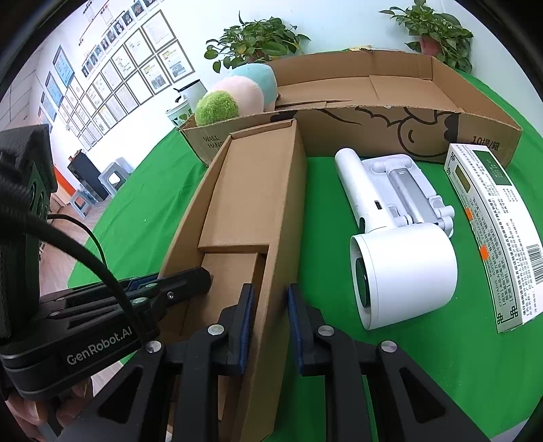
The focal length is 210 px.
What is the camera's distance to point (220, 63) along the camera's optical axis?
84.2cm

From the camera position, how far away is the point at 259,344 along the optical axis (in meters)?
0.086

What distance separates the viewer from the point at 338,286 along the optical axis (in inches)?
6.25

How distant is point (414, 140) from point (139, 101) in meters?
2.141

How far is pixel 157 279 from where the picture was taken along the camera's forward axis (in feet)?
0.371

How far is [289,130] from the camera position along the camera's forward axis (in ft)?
0.641

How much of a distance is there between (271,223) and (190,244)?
6.6 centimetres

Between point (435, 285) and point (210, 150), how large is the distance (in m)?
0.289

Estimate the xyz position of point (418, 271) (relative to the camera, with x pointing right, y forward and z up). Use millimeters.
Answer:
(80, 93, -19)

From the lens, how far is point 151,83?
1178 millimetres

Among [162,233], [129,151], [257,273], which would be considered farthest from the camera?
[129,151]

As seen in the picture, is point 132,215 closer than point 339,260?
No

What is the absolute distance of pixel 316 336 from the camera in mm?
74

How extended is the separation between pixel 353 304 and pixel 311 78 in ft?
1.822

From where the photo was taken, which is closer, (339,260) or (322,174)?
(339,260)

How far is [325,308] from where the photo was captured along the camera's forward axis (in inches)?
5.97

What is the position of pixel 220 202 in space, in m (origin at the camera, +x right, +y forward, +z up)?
(-0.045, 0.176, 0.029)

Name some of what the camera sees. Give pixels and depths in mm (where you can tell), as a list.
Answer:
- long narrow cardboard box (244, 203): 168 mm
- big open cardboard carton (390, 125): 174 mm
- white handheld appliance (400, 272): 96 mm
- flat printed packet (491, 231)
- counter (418, 348): 109 mm
